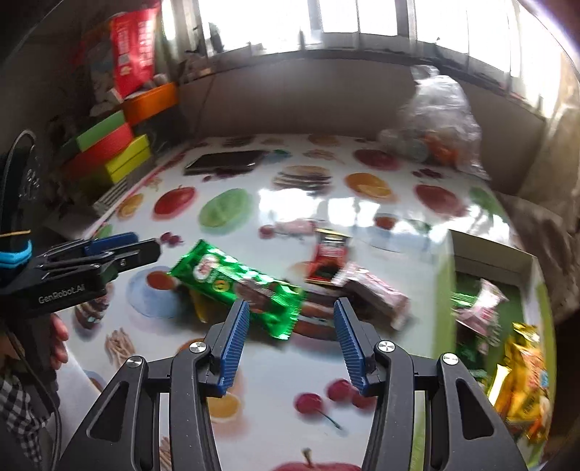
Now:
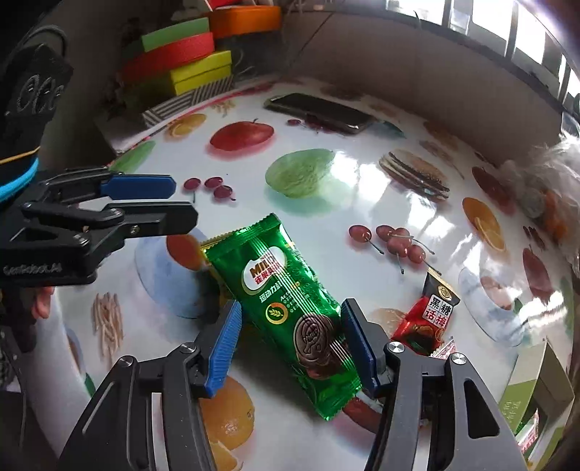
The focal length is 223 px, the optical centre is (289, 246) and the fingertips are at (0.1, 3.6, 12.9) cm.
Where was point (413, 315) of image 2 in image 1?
[315, 258]
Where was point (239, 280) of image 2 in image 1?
[192, 277]
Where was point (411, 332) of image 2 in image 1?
[318, 267]
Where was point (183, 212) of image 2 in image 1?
[150, 246]
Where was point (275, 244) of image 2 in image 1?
[207, 252]
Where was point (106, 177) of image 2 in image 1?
[87, 244]
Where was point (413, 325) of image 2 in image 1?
[318, 263]
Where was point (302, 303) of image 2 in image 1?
[233, 275]
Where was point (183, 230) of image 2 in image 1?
[153, 258]
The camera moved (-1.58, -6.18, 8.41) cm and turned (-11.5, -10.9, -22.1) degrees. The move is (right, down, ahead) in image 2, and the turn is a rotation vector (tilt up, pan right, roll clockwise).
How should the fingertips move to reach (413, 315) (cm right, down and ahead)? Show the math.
Match in image 1: (315, 258)
Lens distortion: too large to triangulate
Estimated depth ~ 13.1 cm
Right of the camera ~ 8.5 cm
Down from the camera ~ 4.8 cm
Offset = (right, down, depth) - fingertips = (8.5, 4.8, 13.1) - (0.1, 3.6, 12.9) = (8.4, 1.2, 0.2) cm
Between the fingers? no
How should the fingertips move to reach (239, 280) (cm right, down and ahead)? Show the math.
Match in image 1: (192, 277)
Lens distortion: small
Corrected for the turn = (192, 277) rotated by (11.5, 10.9, 22.1) degrees = (242, 204)
Disparity in y = 204 - 280 = -76 px
Pixels from centre = 204 - 246 = -42 px
Depth = (focal length * move down - pixels from centre * move ahead) / disparity = (223 * (-6.18) - (-42) * 8.41) / (-76) = (-1378.14 - (-353.22)) / (-76) = -1024.92 / (-76) = 13.5 cm
Right of the camera = (x - centre x) * depth / focal length = (239 - 289) * 13.5 / 223 = -3.0 cm
Down from the camera = (y - centre y) * depth / focal length = (280 - 246) * 13.5 / 223 = 2.1 cm
Offset = (right, down, depth) - fingertips = (-3.0, 2.1, 13.5) - (0.1, 3.6, 12.9) = (-3.1, -1.5, 0.6) cm
Between the fingers? maybe
